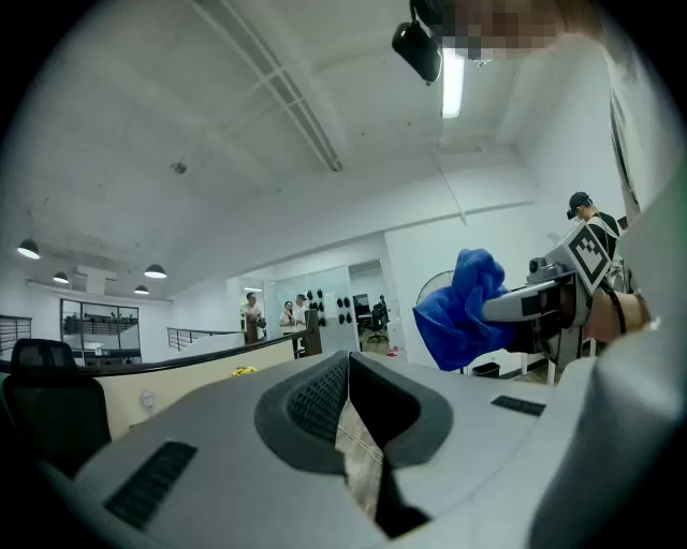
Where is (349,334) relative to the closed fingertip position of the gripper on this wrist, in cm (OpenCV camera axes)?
(10.0, 153.7, 387.6)

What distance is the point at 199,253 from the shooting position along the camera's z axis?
3574 mm

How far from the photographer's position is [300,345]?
194.3cm

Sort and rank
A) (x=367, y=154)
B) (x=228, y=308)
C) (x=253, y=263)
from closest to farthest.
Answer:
(x=367, y=154)
(x=253, y=263)
(x=228, y=308)

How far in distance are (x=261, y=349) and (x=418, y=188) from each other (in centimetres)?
261.8

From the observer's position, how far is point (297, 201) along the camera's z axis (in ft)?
8.566

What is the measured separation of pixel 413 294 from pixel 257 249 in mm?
2730

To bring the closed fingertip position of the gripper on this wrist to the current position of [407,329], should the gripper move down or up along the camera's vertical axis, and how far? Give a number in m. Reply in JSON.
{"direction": "down", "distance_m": 0.652}

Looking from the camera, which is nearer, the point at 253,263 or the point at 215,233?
the point at 253,263

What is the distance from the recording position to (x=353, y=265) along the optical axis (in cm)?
430.5

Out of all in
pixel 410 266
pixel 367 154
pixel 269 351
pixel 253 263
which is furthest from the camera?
pixel 253 263

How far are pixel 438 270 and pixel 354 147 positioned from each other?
2.096 meters

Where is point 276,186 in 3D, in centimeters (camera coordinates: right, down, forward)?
(-132.1, -166.1, 276.1)

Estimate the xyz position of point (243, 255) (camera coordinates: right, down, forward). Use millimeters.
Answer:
(-2036, -329, 2912)

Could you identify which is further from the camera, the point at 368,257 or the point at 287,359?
the point at 368,257

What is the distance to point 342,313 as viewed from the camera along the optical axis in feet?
13.539

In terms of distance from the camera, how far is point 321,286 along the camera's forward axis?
4.460 meters

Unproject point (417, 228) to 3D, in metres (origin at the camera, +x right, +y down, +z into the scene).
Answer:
(0.917, -0.554, 1.932)

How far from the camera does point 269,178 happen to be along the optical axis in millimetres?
2585

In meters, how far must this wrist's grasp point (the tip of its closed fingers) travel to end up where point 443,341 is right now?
0.103

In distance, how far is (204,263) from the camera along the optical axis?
342.2 cm

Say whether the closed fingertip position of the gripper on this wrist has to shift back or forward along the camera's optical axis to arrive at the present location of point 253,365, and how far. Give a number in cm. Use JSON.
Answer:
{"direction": "forward", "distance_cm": 102.8}

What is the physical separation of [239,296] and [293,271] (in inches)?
66.36

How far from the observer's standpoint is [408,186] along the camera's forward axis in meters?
2.003

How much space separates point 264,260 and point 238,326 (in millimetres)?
2076

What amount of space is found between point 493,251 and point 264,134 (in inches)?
135.07

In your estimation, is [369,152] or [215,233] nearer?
[369,152]
